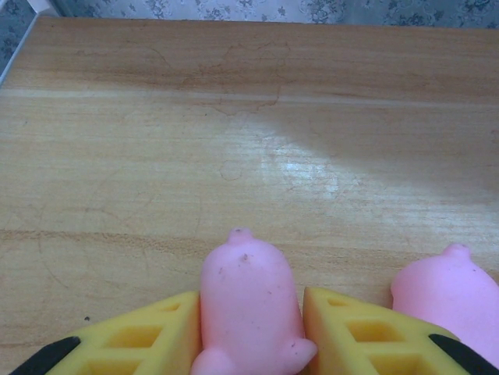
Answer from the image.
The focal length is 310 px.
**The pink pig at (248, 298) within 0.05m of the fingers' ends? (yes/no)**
Yes.

